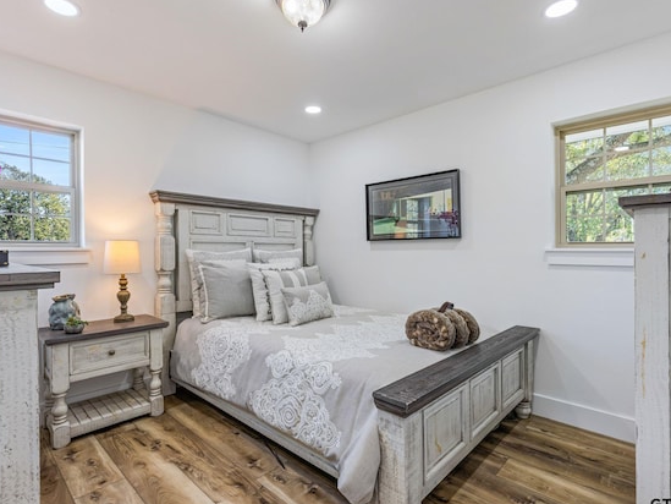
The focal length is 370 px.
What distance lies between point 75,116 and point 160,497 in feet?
8.28

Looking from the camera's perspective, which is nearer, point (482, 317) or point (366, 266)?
point (482, 317)

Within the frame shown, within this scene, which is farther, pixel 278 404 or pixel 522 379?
pixel 522 379

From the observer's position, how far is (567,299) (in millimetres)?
2562

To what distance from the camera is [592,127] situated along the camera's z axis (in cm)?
260

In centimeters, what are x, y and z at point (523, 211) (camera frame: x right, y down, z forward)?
(137, -30, 273)

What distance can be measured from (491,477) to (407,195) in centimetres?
220

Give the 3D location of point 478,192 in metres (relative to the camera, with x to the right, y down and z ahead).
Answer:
(1.13, -0.47, 2.95)

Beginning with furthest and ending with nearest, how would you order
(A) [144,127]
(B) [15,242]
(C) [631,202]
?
(A) [144,127], (B) [15,242], (C) [631,202]

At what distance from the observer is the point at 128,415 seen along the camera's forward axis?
2.44m

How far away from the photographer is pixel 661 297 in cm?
109

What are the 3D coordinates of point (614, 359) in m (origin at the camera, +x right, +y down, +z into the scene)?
(1.76, 0.68, 2.41)

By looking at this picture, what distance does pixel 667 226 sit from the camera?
108 cm

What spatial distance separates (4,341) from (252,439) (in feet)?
5.59

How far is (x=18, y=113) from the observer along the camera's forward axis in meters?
2.33

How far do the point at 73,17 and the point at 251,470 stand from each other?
2.64 meters

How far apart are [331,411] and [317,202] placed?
9.13 feet

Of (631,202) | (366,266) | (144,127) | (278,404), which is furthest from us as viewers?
(366,266)

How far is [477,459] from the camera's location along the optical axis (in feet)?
6.98

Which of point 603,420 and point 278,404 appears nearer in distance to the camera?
point 278,404

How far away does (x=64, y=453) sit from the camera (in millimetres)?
2087

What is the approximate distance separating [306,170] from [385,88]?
5.23 ft

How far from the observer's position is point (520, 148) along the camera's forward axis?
274cm
